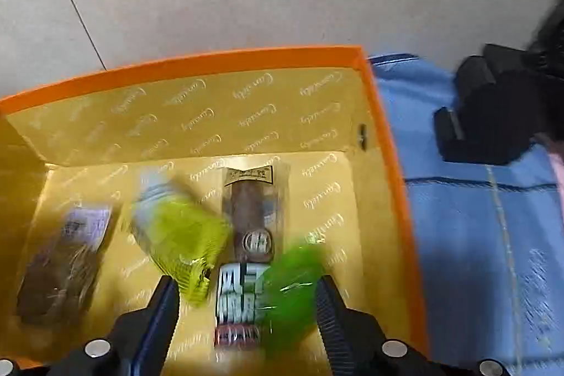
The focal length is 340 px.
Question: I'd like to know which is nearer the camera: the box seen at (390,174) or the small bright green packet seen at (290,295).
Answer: Pretty sure it's the box.

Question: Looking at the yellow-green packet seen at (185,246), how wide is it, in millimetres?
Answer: Maybe 62 millimetres.

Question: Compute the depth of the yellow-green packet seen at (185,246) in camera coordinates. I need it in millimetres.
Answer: 247 millimetres.

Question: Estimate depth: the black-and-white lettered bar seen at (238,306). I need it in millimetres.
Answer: The black-and-white lettered bar seen at (238,306) sits about 226 millimetres away.

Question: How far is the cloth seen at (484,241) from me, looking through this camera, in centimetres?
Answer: The cloth seen at (484,241) sits about 23.4 centimetres away.

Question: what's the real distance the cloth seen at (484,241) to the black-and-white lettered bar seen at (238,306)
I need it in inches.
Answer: My estimate is 8.2 inches.

